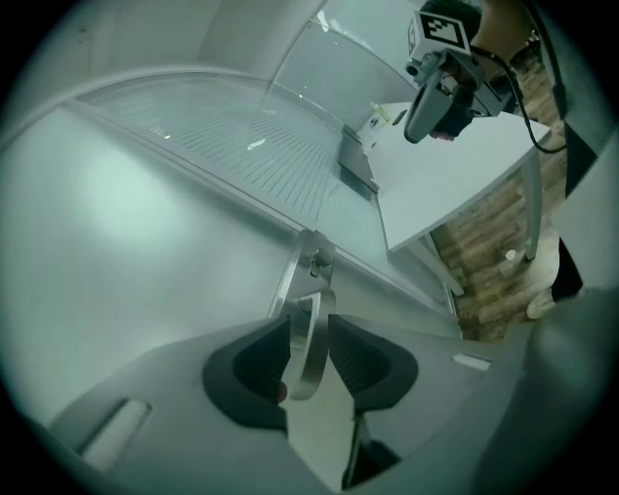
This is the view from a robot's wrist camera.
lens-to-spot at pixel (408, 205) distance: 15.6 inches
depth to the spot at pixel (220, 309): 5.7 inches
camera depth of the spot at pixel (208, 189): 8.4 inches
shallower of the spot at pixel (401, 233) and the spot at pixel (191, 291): The spot at pixel (191, 291)
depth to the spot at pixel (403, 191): 17.3 inches
